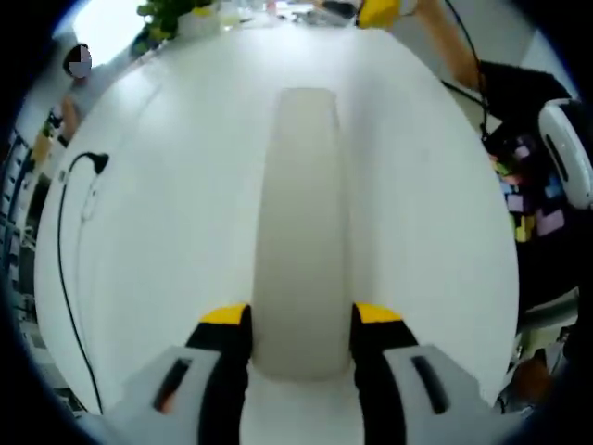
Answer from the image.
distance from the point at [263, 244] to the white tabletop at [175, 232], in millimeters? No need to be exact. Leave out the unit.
91
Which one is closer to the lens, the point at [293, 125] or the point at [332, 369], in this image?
point at [332, 369]
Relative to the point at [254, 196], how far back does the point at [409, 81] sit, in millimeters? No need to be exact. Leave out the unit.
75
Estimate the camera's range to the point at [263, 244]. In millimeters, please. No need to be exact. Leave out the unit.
105
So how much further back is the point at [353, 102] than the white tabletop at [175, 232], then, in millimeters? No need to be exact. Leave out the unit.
52
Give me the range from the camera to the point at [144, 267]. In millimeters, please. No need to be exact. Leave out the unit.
127
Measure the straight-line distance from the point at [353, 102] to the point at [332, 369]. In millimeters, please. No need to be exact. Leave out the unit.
248
